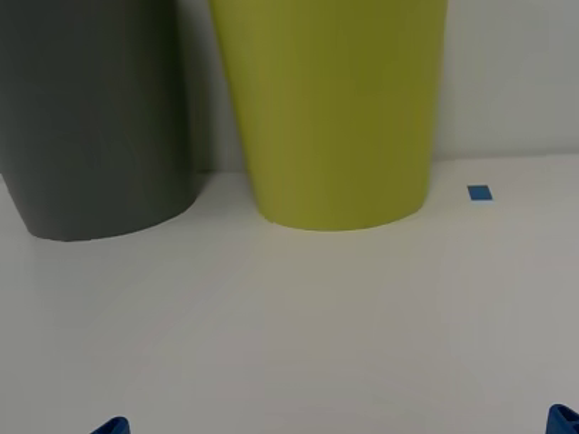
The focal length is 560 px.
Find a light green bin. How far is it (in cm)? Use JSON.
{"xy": [330, 41], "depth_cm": 37.9}
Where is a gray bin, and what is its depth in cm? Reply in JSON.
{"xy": [93, 108], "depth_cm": 42.5}
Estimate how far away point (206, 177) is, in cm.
60.6
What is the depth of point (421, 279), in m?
0.374
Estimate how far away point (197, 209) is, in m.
0.522
